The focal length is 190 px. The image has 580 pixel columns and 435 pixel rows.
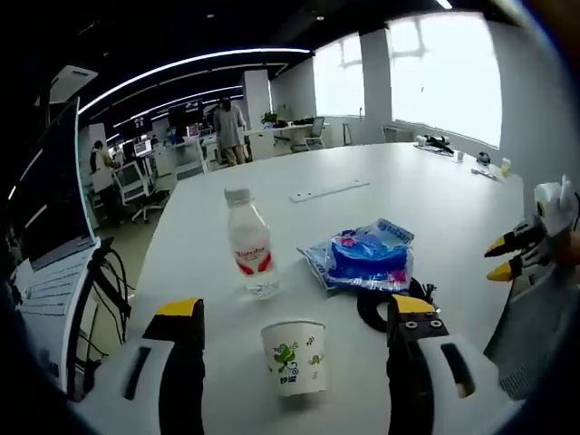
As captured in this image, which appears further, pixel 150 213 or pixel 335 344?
pixel 150 213

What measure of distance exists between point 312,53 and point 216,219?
5304 mm

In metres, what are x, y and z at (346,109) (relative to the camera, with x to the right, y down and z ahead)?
(1.060, -2.225, 3.453)

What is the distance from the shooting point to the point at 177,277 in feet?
1.055

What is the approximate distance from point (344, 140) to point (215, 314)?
3.787 meters

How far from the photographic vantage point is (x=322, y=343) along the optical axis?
0.555ft

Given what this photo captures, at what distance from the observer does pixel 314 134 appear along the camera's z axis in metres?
3.209

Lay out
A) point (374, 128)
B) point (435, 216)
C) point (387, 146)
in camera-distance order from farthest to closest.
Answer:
point (374, 128) > point (387, 146) > point (435, 216)

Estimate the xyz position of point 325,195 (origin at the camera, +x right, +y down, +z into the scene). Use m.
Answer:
(0.092, -0.063, 0.581)

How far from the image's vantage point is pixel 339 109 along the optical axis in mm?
3653

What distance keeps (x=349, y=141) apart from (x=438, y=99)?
196.2cm

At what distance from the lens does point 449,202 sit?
0.480 metres

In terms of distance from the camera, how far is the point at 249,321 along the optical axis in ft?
0.802

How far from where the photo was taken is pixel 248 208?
21.6 centimetres

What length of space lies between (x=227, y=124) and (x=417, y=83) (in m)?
2.829

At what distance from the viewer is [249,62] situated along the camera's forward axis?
13.137 ft

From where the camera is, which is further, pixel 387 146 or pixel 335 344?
pixel 387 146
